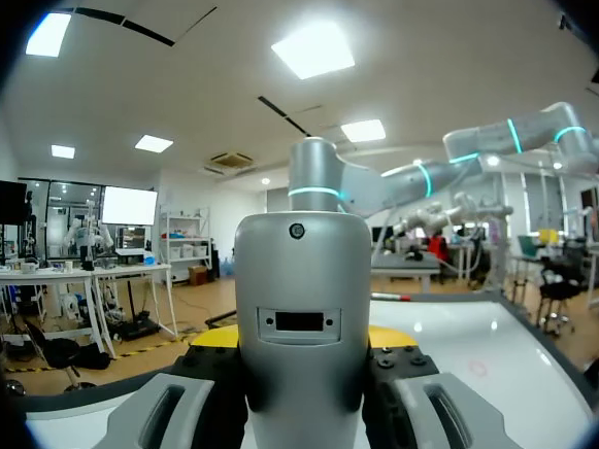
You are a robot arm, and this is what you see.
The distance from the camera to point <157, 83> is 1.66 m.
Of point <151, 193> and point <185, 278>, the more distant from the viewpoint is point <185, 278>.
Point <171, 186> is at a depth of 4.37 m.
Seen from the camera, point <139, 355> lies at a depth of 1.22 m.
The distance from the camera to point <410, 102> is 2.24 m.
Relative to the camera, point <182, 275> sits at a depth of 4.19 m.
The distance separating point <151, 193> and point <410, 102> is roughly 3.25 m.
